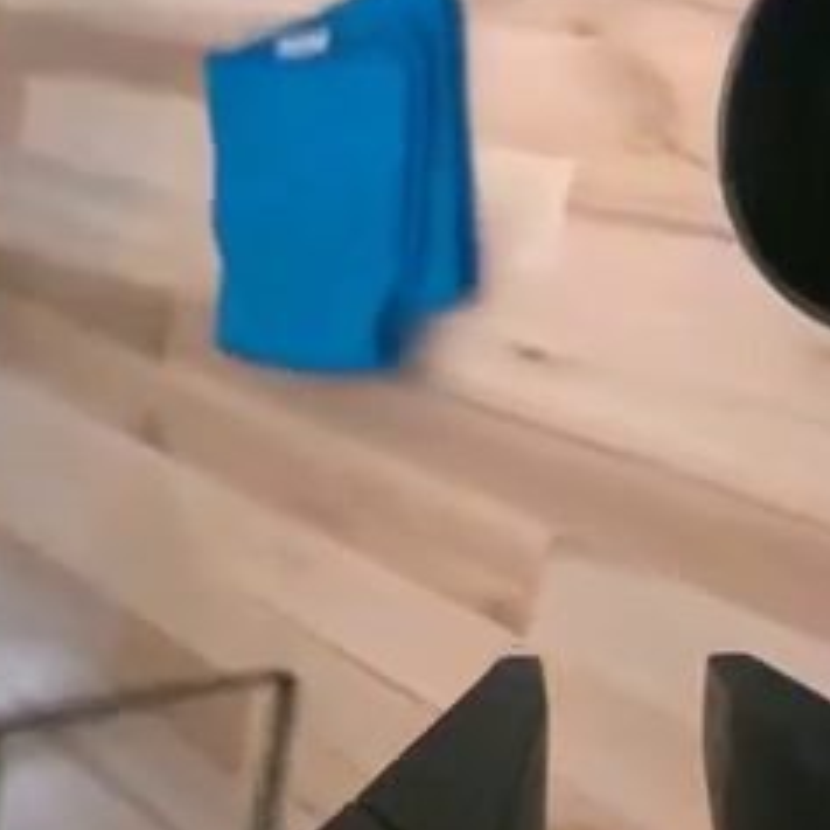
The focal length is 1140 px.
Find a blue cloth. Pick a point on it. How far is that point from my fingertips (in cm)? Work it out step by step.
Where the fingertips would meet: at (626, 693), depth: about 10.9 cm
Blue cloth: at (337, 96), depth: about 47.6 cm
Ahead = object depth - fingertip depth = 47.6 - 10.9 = 36.7 cm
Right of the fingertips: about -8.5 cm
Down from the fingertips: about -18.8 cm
Distance = sqrt(ahead^2 + right^2 + down^2) = sqrt(36.7^2 + (-8.5)^2 + (-18.8)^2) = 42.1 cm
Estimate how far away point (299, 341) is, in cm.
48.7
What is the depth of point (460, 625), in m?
0.453
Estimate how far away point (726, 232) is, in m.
0.374
